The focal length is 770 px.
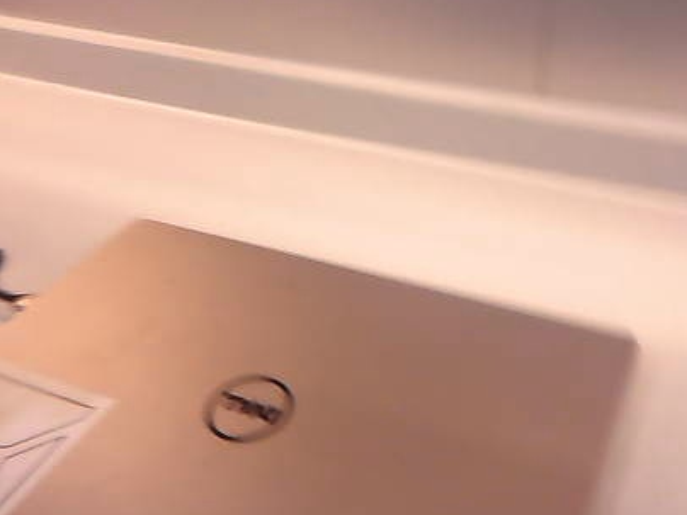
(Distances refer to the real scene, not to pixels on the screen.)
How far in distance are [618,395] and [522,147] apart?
234 millimetres

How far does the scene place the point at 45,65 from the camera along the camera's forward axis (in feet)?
2.40

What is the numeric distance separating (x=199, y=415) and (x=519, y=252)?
0.730ft

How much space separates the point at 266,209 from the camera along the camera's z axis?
1.788 feet

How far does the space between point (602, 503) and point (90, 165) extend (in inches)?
17.99

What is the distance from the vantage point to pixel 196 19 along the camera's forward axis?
2.076ft

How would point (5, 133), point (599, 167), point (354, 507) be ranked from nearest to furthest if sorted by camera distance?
point (354, 507)
point (599, 167)
point (5, 133)

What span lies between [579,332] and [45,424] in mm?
263

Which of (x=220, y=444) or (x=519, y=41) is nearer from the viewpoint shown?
(x=220, y=444)

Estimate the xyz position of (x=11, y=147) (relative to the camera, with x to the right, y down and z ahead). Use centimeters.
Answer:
(-26.4, -8.8, 65.2)

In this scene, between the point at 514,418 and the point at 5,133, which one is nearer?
the point at 514,418

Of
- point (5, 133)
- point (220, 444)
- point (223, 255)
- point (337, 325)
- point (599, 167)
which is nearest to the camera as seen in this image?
point (220, 444)

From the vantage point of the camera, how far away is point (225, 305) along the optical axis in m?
0.43

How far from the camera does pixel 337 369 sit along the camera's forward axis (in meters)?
0.38

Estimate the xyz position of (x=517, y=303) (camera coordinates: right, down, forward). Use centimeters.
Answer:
(10.1, 2.7, 44.1)

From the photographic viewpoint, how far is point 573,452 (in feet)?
1.07

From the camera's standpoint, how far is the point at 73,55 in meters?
0.71

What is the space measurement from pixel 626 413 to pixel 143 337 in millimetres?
251

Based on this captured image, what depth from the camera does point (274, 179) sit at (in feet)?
1.90

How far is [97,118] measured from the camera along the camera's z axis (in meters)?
0.68

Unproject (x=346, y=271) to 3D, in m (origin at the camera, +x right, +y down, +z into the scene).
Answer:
(0.002, 0.008, 0.446)

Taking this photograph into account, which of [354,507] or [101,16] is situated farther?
[101,16]

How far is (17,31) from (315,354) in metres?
0.49
